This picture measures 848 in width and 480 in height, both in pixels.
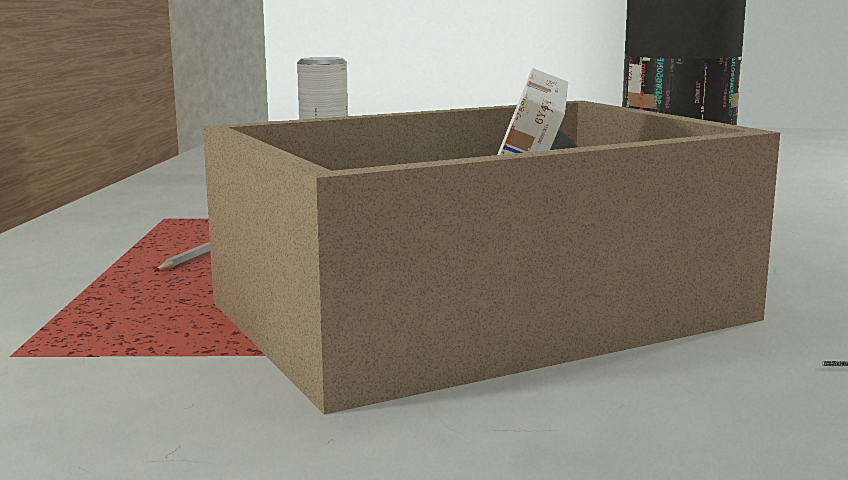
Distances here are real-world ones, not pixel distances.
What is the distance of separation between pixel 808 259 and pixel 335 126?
38.4cm

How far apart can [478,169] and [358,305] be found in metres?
0.092

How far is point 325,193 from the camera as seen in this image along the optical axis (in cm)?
45.6

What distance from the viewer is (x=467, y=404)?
1.622ft

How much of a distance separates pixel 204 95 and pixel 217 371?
5146 mm

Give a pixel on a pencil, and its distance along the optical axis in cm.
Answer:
(185,258), 74.0 cm

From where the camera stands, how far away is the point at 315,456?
440 mm

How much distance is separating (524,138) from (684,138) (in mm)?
96

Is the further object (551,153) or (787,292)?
(787,292)

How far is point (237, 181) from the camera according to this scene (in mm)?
569

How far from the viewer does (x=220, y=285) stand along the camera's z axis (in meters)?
0.633

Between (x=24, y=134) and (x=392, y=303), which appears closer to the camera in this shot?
(x=392, y=303)

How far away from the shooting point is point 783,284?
27.20 inches

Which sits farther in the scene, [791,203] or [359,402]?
[791,203]

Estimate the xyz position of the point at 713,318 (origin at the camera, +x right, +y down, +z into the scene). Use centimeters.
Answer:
(17.8, 4.8, 59.5)

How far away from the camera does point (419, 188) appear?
0.479m

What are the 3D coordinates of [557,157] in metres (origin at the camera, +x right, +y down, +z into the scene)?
(0.071, -0.044, 0.514)

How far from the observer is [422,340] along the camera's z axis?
0.500 metres
